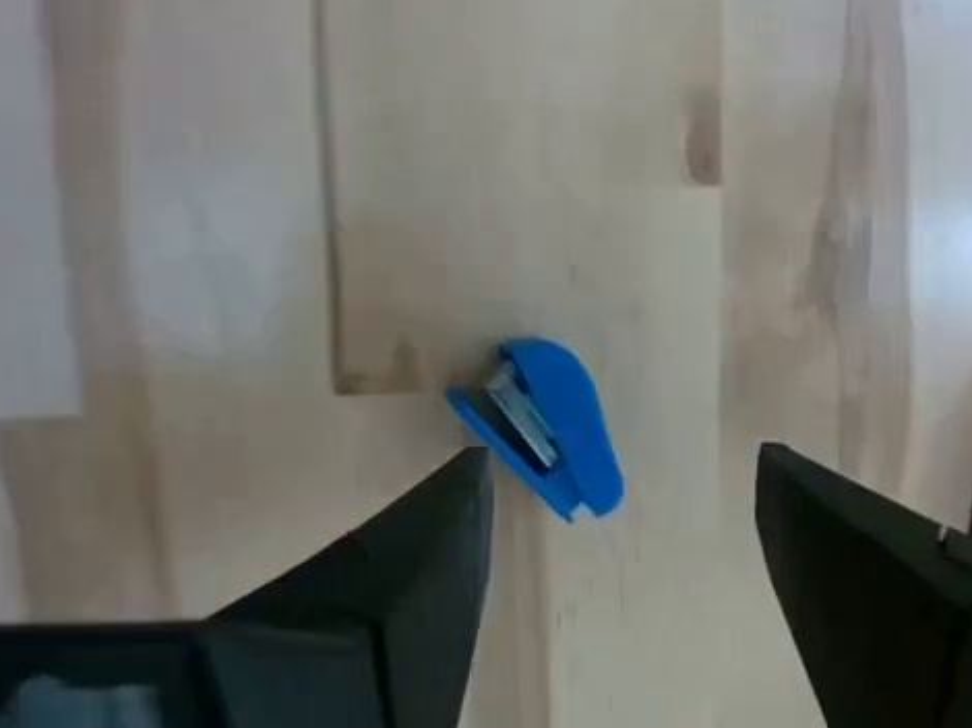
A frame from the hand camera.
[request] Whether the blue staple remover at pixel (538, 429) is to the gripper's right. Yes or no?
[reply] no
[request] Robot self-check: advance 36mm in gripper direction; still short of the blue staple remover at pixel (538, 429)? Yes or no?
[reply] no
